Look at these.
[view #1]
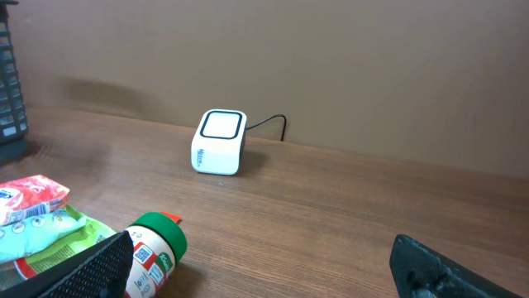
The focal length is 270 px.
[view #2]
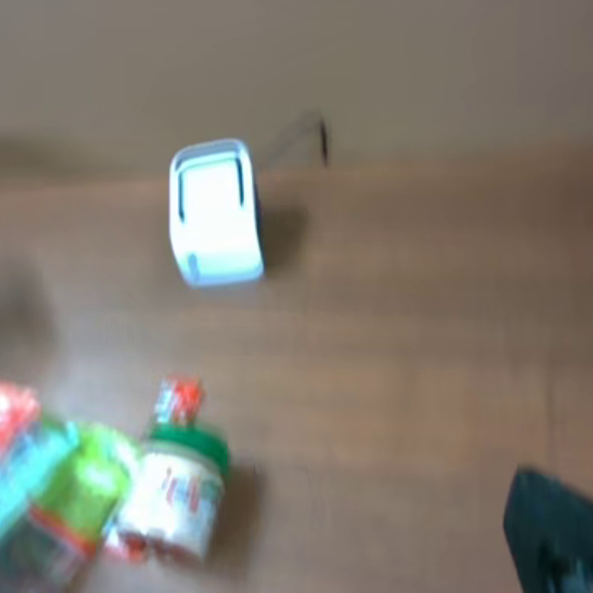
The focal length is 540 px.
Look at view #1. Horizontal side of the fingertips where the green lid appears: left
